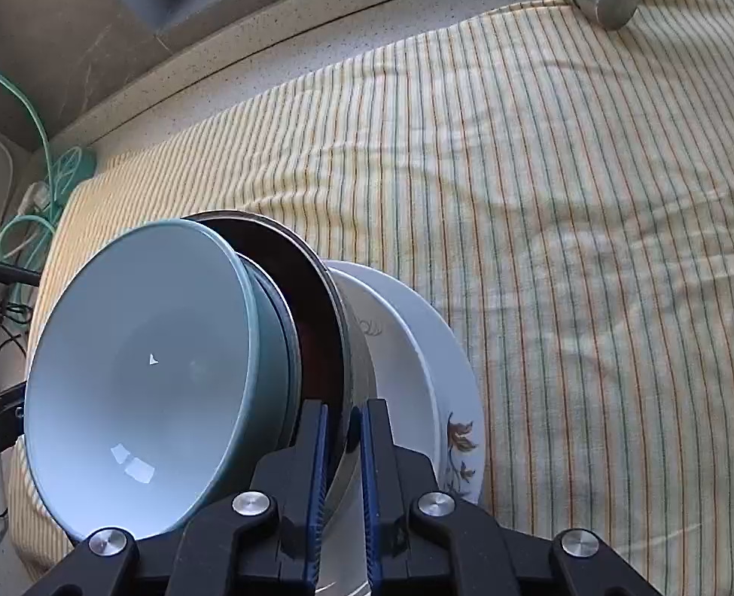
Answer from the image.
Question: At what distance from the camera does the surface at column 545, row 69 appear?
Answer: Maybe 28.0 cm.

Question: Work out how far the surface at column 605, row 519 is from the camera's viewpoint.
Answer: 17.6 cm.

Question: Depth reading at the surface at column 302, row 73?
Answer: The depth is 44.3 cm.

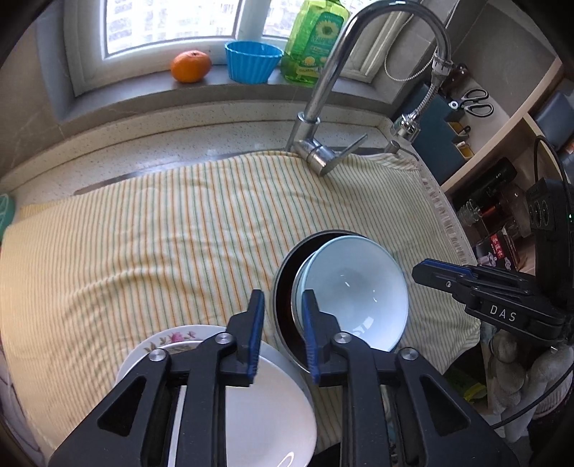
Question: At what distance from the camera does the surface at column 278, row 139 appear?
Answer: Maybe 40.8 cm.

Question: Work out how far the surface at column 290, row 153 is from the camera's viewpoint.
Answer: 34.2 cm.

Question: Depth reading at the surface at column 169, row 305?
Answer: The depth is 20.6 cm.

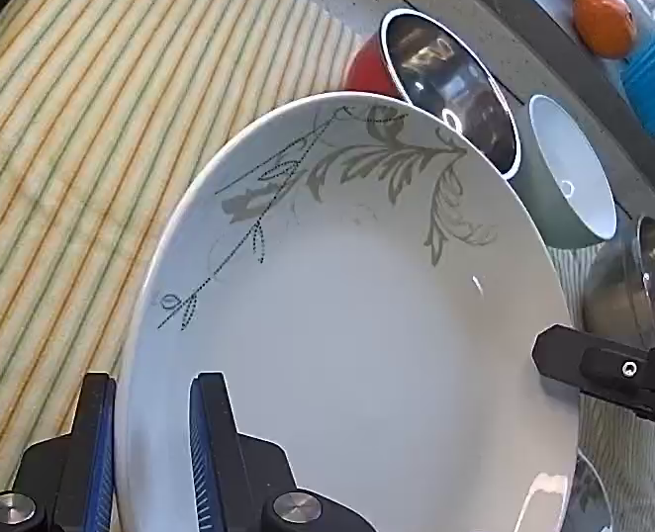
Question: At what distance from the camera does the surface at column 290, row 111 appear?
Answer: Maybe 15.0 cm.

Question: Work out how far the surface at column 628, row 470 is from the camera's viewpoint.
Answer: 45.0 cm.

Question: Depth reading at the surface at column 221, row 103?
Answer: The depth is 28.6 cm.

